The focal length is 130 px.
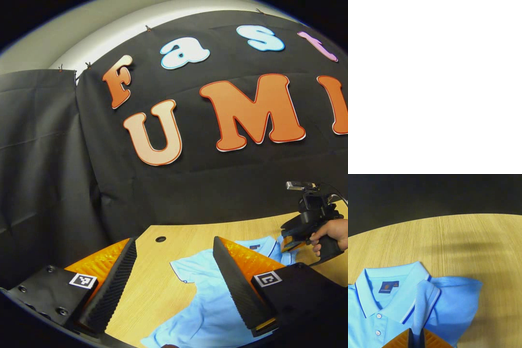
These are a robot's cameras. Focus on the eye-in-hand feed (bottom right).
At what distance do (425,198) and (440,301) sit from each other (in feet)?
0.793

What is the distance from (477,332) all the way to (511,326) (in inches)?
2.32

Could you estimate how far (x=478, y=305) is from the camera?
176mm

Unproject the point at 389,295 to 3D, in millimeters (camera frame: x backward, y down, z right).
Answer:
(-212, 71, -82)

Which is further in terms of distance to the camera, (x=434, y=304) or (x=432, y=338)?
(x=434, y=304)

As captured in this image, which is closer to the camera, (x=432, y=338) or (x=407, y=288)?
(x=432, y=338)

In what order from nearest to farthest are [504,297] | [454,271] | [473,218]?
[504,297] < [454,271] < [473,218]

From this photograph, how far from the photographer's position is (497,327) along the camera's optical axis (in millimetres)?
147

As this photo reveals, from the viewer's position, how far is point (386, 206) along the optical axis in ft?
0.880

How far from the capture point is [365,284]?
0.224m

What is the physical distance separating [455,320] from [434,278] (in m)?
0.088

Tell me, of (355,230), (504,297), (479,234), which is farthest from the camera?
(355,230)

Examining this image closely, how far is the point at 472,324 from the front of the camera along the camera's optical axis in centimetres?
15.9

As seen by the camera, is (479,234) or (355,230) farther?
(355,230)

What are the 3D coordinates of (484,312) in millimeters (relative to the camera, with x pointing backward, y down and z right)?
(-167, 85, 78)

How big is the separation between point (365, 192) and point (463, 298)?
312mm

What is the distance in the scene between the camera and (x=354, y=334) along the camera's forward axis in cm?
16.3

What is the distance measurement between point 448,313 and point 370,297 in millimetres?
148

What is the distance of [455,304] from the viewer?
0.581 ft

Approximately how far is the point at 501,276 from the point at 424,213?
0.239m

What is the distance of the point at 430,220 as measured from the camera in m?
0.310

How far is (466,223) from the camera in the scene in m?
0.283

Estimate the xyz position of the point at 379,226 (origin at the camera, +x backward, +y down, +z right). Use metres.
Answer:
(-0.338, -0.120, -0.160)
